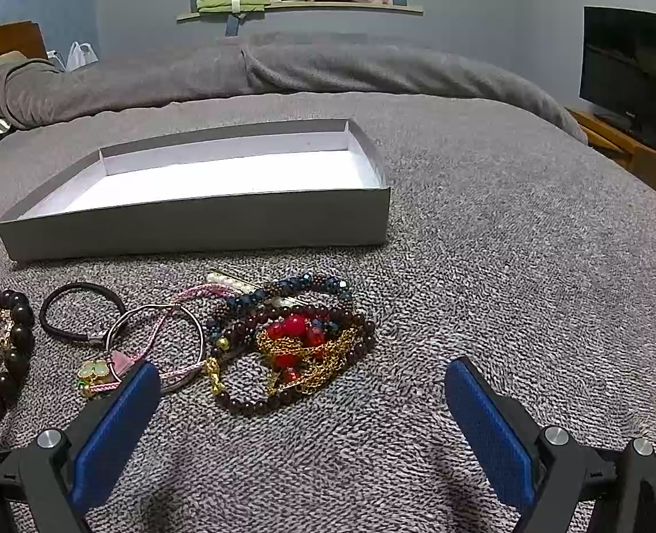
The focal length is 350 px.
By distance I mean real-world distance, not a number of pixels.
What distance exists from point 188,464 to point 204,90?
831 millimetres

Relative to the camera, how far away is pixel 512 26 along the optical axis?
1.816 m

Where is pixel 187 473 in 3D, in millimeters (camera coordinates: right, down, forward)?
(-53, 81, 113)

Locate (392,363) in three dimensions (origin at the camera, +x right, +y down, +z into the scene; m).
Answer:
(0.029, 0.043, 0.151)

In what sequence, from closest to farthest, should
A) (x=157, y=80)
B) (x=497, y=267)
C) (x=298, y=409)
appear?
(x=298, y=409) → (x=497, y=267) → (x=157, y=80)

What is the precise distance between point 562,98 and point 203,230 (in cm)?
212.7

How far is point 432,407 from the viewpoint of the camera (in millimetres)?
136

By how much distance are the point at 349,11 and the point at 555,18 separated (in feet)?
4.303

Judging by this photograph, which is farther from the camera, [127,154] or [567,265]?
[127,154]

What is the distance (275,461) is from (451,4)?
2.610 m

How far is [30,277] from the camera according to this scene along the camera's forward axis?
0.617 feet

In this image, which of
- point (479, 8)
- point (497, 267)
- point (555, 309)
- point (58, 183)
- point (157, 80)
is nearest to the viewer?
point (555, 309)

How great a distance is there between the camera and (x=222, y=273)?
7.59 inches

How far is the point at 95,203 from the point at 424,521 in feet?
1.180

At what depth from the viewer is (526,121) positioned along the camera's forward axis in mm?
566

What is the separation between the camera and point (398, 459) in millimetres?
122

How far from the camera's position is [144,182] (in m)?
0.321

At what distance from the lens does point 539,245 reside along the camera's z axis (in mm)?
209

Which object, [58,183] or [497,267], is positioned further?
[58,183]

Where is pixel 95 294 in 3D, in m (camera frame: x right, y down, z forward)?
(-0.132, 0.016, 0.170)

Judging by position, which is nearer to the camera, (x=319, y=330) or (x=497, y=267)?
(x=319, y=330)

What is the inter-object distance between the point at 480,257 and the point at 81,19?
272.4 centimetres

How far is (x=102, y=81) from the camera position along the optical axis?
0.783 meters
